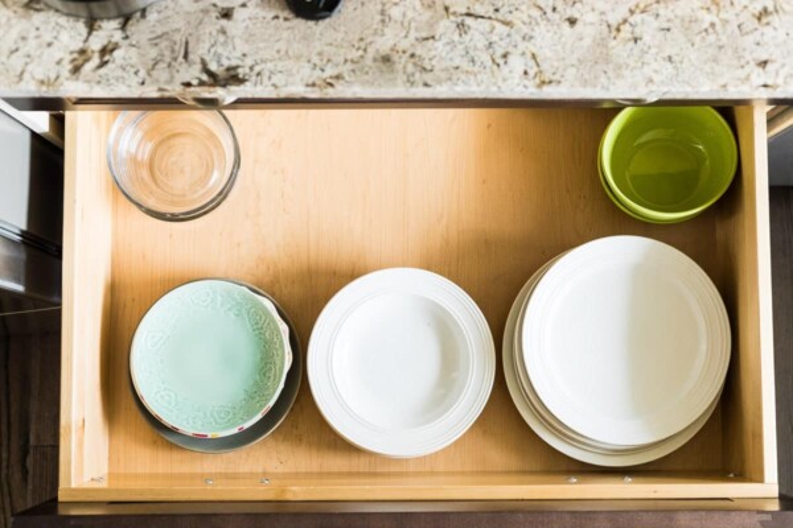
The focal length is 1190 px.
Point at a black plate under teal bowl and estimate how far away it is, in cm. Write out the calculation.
Location: (258, 425)
Opposite edges: (184, 448), (302, 353)
Apparent size = sqrt((302 - 184)^2 + (448 - 353)^2) = 151 px
Physical size ≈ 17.7 cm
Depth = focal length * physical size / apparent size = 1190 * 17.7 / 151 = 139.5 cm
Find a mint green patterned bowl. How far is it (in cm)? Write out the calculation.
Location: (209, 358)
Opposite edges: (142, 400), (278, 316)
Apparent size = sqrt((278 - 142)^2 + (400 - 316)^2) = 160 px
Physical size ≈ 18.6 cm
Depth = focal length * physical size / apparent size = 1190 * 18.6 / 160 = 138.3 cm
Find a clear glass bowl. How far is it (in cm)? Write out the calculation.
Location: (173, 161)
Opposite edges: (107, 153), (238, 168)
Apparent size = sqrt((238 - 107)^2 + (168 - 153)^2) = 132 px
Physical size ≈ 15.8 cm
Depth = focal length * physical size / apparent size = 1190 * 15.8 / 132 = 142.4 cm
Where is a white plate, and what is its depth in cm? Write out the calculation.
Location: (566, 444)
Opposite edges: (502, 362), (658, 457)
Apparent size = sqrt((658 - 502)^2 + (457 - 362)^2) = 183 px
Physical size ≈ 21.2 cm
Depth = focal length * physical size / apparent size = 1190 * 21.2 / 183 = 137.9 cm
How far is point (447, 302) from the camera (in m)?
1.361
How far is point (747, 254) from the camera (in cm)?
135.0
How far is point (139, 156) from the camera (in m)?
1.420
